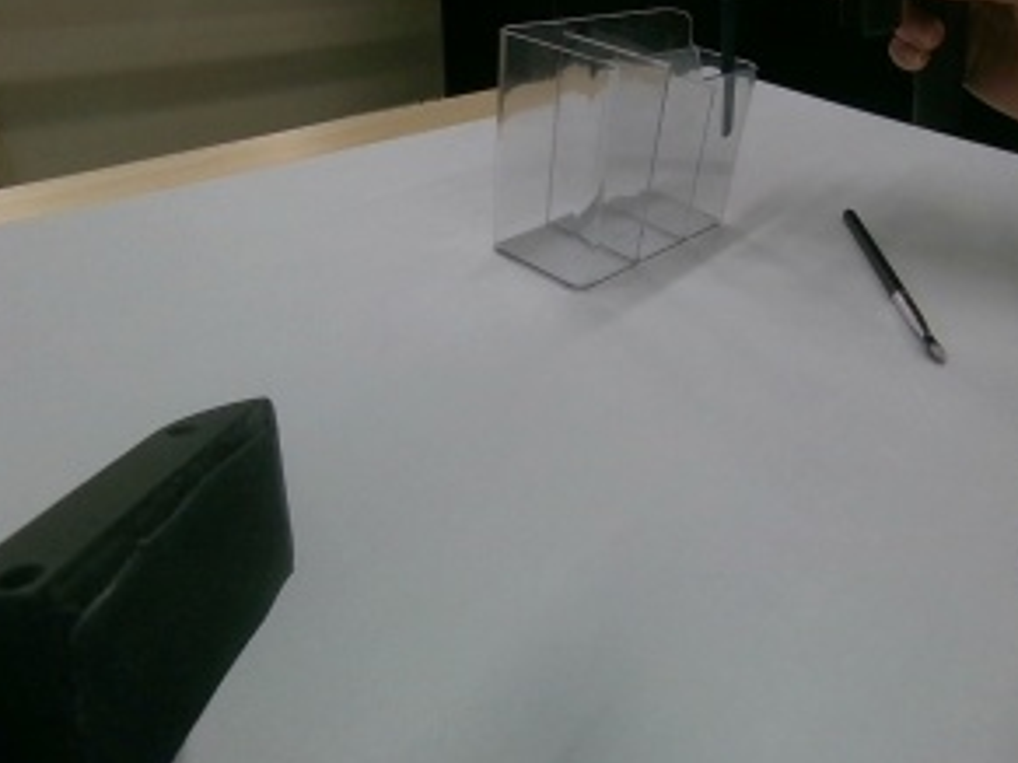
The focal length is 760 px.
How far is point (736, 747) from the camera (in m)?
0.18
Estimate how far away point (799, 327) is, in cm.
34.0
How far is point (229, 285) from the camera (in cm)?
31.5
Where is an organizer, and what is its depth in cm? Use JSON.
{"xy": [624, 103], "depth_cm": 30.4}
